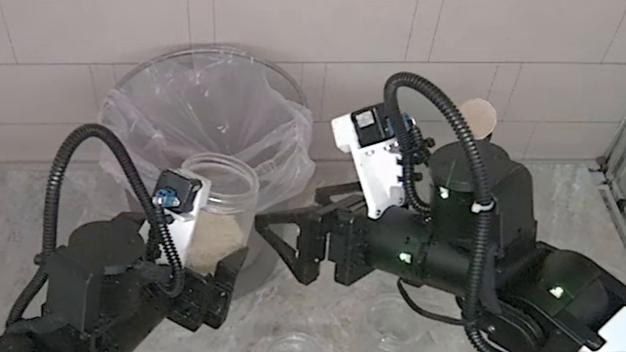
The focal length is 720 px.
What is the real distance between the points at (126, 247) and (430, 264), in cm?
23.8
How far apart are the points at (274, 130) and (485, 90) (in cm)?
43.4
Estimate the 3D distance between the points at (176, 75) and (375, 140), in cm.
47.4
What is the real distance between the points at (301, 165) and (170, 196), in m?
0.300
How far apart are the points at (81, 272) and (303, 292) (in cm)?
60.1
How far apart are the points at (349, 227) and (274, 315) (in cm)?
48.0
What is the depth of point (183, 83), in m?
0.995
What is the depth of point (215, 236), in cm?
73.0
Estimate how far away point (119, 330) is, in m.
0.572
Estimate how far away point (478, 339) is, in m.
0.515
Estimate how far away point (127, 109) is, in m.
0.946
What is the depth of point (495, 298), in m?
0.513
